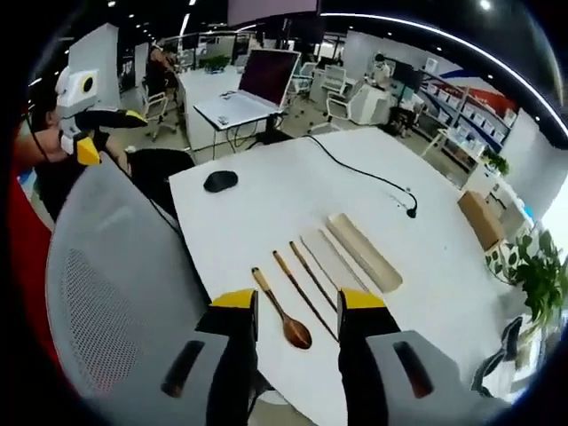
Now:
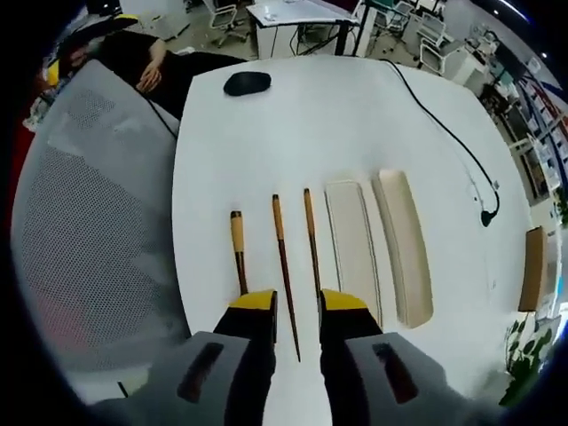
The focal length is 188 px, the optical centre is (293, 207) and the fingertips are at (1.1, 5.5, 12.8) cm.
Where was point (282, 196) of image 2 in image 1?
[278, 250]
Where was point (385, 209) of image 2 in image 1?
[341, 237]
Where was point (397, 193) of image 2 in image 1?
[344, 226]
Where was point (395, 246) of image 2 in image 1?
[357, 255]
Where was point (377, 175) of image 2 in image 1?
[328, 220]
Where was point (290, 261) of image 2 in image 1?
[302, 286]
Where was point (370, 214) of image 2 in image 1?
[334, 244]
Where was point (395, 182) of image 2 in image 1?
[340, 220]
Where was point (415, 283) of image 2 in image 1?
[380, 268]
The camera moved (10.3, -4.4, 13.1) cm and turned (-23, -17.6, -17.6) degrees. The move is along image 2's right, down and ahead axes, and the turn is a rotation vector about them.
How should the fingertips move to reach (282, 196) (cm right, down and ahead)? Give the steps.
Same point in image 1: (278, 250)
Lens distortion: small
With the camera's turn undone = (278, 250) rotated by (23, 17.6, 17.6) degrees = (336, 177)
Shift in x = 336 - 282 = 54 px
Pixels from centre = 336 - 293 = 43 px
Depth = (focal length × move right - pixels from centre × move ahead) / shift = (188 × 10.3 - 43 × 13.1) / 54 = (1936.4 - 563.3) / 54 = 1373.1 / 54 = 25.4 cm
Right of the camera = (x - centre x) × depth / focal length = (282 - 293) × 25.4 / 188 = -1.5 cm
Down from the camera = (y - centre y) × depth / focal length = (196 - 207) × 25.4 / 188 = -1.5 cm
Offset = (right, down, depth) - fingertips = (-1.5, -1.5, 25.4) - (1.1, 5.5, 12.8) = (-2.6, -7.0, 12.6) cm
Would closing now pinch that exact spot? no
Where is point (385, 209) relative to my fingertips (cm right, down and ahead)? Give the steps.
Same point in image 1: (341, 237)
Lens distortion: too large to triangulate
Estimated depth ≈ 24.5 cm
Right of the camera ≈ 13.1 cm
Down from the camera ≈ 0.2 cm
Offset = (right, down, depth) - fingertips = (13.1, 0.2, 24.5) - (1.1, 5.5, 12.8) = (12.0, -5.3, 11.7) cm
Would closing now pinch that exact spot? no
